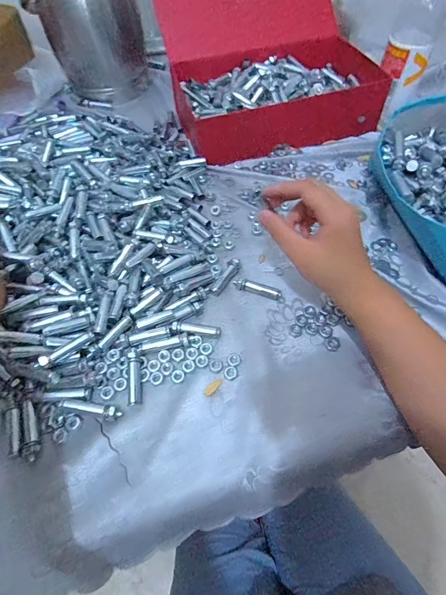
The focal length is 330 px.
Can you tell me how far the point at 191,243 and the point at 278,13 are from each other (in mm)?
443

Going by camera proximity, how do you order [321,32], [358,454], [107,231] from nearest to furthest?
[358,454] < [107,231] < [321,32]

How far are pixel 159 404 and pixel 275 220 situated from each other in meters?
0.21

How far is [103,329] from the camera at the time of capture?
341 mm

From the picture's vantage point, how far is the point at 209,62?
0.57m

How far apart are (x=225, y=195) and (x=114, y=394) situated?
301mm

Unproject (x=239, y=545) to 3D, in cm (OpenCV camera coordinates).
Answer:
(2.2, 34.5, 46.4)

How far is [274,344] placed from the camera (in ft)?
1.14

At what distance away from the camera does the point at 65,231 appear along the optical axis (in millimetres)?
403

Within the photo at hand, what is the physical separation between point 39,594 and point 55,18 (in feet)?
2.42

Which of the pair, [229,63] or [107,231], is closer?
[107,231]

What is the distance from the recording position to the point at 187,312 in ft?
1.20

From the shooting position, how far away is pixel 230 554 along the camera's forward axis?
45.4cm

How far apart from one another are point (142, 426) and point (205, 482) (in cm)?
7.5

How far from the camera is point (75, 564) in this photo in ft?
0.86

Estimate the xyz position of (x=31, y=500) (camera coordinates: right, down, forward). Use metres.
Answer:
(-0.158, 0.168, 0.276)

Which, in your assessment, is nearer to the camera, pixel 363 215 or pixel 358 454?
pixel 358 454

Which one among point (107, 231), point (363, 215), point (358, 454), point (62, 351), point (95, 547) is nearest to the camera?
point (95, 547)

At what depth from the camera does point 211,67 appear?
57.1cm

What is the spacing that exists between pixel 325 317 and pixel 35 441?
30.4cm

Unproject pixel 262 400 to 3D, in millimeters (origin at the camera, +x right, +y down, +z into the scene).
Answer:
(39, 99, 321)

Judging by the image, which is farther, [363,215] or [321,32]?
[321,32]

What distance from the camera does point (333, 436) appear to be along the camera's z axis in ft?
1.01
